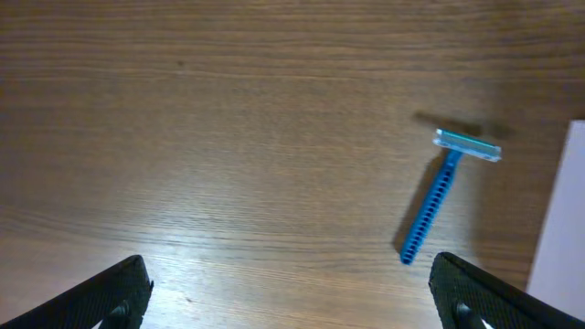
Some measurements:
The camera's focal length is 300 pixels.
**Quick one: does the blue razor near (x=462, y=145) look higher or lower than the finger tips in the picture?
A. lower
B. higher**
B. higher

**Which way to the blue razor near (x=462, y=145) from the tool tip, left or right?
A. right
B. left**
A. right

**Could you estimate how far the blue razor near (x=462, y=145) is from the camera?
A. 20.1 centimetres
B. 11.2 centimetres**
A. 20.1 centimetres

